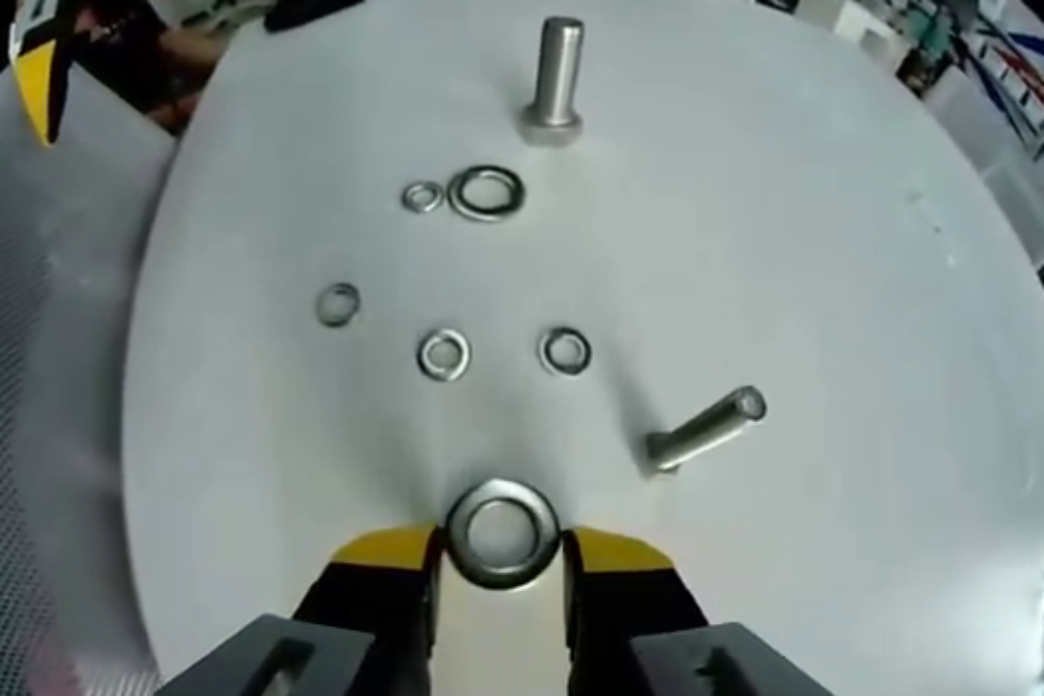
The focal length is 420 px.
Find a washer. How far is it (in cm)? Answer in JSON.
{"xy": [496, 174], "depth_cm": 18.5}
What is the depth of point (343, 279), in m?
0.161
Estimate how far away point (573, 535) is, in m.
0.101
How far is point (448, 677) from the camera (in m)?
0.100
